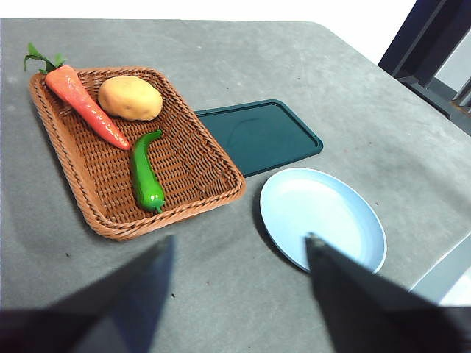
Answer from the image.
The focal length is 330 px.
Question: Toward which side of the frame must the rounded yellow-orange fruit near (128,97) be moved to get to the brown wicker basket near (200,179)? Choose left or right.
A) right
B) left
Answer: A

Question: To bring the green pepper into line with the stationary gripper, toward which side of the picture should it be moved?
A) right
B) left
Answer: A

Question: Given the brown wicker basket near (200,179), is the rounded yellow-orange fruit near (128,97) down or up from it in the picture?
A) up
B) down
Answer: A

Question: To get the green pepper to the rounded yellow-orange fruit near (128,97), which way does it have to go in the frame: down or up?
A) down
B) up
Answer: B

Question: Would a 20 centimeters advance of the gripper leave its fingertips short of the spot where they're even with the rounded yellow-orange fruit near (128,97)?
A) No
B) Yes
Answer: B

